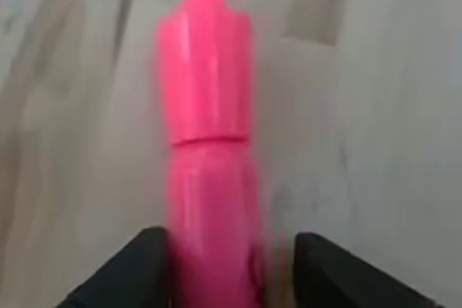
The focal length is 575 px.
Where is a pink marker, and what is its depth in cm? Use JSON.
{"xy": [211, 169], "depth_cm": 10.3}
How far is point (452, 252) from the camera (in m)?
0.117
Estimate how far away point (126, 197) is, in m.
0.115
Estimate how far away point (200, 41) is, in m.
0.107
